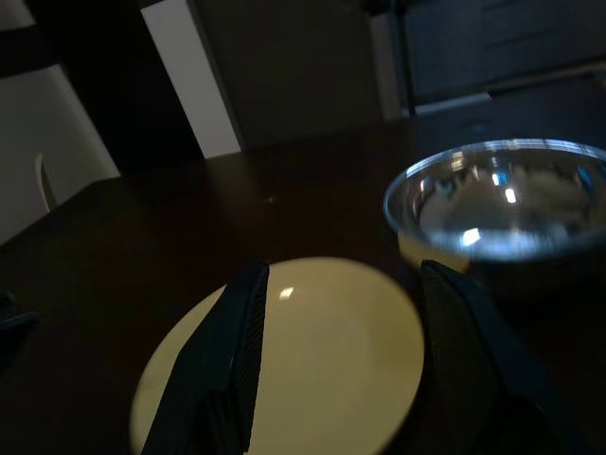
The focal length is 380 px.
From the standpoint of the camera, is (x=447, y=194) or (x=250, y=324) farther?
(x=447, y=194)

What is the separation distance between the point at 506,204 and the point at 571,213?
0.043 m

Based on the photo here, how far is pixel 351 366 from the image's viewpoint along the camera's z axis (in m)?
0.263

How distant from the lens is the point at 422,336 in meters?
0.254

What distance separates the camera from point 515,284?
233 millimetres

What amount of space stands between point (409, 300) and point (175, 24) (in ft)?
2.880

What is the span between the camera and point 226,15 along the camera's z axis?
88.0 centimetres

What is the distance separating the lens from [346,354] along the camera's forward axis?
274 millimetres

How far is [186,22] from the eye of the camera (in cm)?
88.3

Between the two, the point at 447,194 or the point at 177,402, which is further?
the point at 447,194

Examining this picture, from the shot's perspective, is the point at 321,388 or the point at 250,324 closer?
the point at 250,324

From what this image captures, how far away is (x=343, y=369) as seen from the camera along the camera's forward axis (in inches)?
10.41

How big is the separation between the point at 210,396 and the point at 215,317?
18mm

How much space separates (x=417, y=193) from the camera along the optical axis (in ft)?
1.029

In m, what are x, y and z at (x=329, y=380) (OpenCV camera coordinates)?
(0.018, 0.107, 0.260)

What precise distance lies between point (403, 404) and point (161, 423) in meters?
0.193

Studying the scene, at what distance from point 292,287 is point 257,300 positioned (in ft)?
0.841

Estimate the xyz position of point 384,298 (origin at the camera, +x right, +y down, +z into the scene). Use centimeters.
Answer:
(6.3, 5.8, 29.5)

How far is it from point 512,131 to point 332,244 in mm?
299

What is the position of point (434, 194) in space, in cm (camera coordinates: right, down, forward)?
(10.8, -2.3, 31.4)

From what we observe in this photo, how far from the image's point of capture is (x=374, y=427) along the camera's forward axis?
0.217 metres

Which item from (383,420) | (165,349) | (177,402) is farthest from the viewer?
(165,349)

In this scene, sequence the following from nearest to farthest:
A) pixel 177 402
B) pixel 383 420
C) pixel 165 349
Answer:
pixel 177 402 → pixel 383 420 → pixel 165 349
